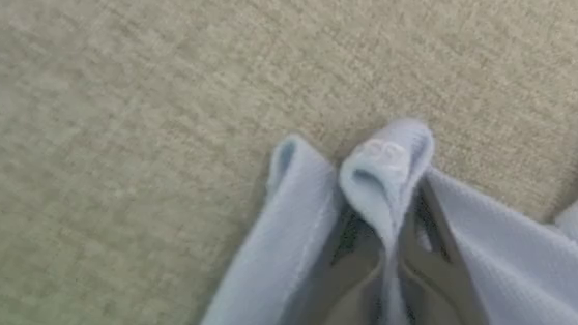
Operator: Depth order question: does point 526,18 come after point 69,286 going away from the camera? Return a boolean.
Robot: true
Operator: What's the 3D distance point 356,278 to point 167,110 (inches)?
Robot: 1.6 inches
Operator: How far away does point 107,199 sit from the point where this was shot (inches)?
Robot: 3.1 inches
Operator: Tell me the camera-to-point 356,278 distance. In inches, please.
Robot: 3.0 inches
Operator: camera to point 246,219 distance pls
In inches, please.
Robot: 3.3 inches
